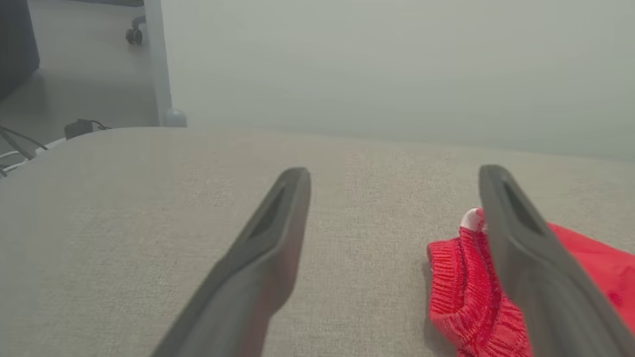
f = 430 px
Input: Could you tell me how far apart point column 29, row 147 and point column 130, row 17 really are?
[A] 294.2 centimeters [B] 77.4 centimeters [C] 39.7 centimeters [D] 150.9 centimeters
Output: [D]
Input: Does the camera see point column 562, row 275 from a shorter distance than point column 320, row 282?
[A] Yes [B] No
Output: [A]
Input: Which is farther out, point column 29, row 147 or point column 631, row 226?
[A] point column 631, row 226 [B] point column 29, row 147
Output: [B]
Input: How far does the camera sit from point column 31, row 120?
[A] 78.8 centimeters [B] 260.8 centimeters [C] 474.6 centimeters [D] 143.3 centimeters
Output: [D]
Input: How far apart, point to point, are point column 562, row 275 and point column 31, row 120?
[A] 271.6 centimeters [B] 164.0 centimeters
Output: [B]
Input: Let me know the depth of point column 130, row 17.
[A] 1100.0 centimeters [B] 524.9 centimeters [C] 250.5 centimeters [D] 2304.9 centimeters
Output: [C]
